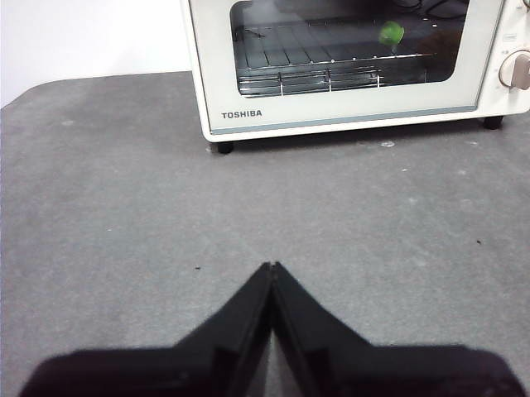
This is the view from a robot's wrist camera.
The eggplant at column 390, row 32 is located 33cm from the end effector's fingertips.
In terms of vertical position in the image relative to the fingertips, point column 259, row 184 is further up.
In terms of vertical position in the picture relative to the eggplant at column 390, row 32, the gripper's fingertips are further down.
